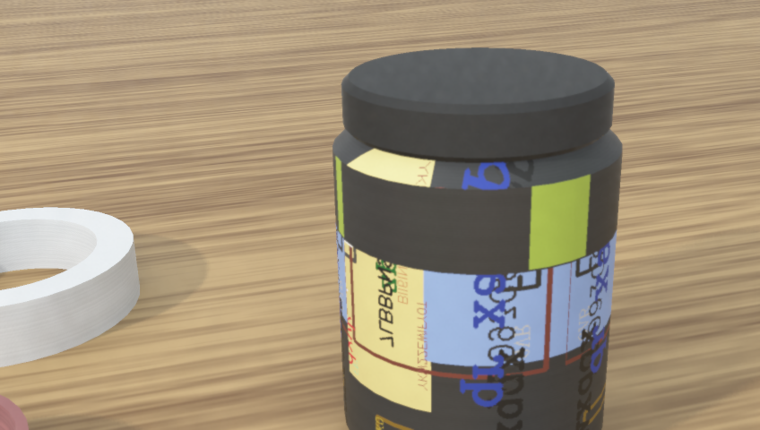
From where this photo was taken, how far away is the spot at pixel (456, 191)? Give it in centimeters. Leave out the unit. -> 22.7
Tell me if the jar near (476, 240) is nearer to the camera than 10 centimetres. -> No
How far off is the spot at pixel (583, 184) from whoever took this picture? Give it in centimeters. Leave out the unit. -> 23.4
How far from the camera would you say the spot at pixel (508, 252) is? Give it in centimeters. Leave out the unit. -> 23.2
Estimate the camera's range to the spot at pixel (460, 385). Give it in centimeters. Leave out the unit. -> 24.7
Need depth of the spot at pixel (99, 274) from the camera. Give it in centimeters. Leave out the unit. -> 35.5
Identify the one closer to the camera: the spot at pixel (146, 251) or the spot at pixel (335, 422). -> spot at pixel (335, 422)
